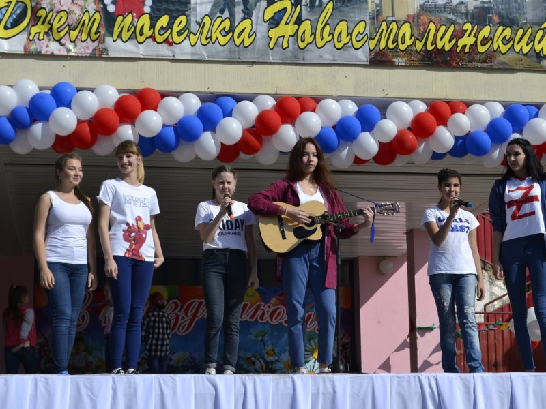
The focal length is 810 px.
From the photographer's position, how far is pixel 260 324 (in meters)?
13.2

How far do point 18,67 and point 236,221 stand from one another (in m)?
2.69

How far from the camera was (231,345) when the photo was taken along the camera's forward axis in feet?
19.5

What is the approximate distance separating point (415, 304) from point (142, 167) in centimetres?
612

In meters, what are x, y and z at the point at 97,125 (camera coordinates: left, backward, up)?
(1.48, -6.84, 0.67)

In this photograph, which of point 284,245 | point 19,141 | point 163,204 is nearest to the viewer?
point 284,245

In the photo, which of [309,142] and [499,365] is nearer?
[309,142]

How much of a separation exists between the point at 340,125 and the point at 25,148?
273 cm

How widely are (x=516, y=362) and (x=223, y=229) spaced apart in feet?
30.2

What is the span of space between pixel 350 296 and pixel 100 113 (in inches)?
306

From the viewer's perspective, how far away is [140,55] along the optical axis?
743 centimetres

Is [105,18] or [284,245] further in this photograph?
[105,18]

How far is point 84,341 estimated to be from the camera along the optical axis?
12680 millimetres

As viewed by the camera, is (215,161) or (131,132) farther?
(215,161)

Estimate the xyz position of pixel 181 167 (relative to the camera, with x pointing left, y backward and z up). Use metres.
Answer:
(0.97, -8.65, 0.40)

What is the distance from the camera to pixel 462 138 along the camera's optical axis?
7445 mm

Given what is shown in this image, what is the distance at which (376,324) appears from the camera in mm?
13359

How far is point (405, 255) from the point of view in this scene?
44.8 feet

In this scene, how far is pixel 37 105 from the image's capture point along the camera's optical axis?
267 inches

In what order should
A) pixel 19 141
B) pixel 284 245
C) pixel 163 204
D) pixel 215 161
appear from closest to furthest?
1. pixel 284 245
2. pixel 19 141
3. pixel 215 161
4. pixel 163 204

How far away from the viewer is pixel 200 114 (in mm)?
7066

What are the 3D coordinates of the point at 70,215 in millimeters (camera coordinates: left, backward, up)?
(1379, -5543, -77)

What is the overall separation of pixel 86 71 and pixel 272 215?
2620mm
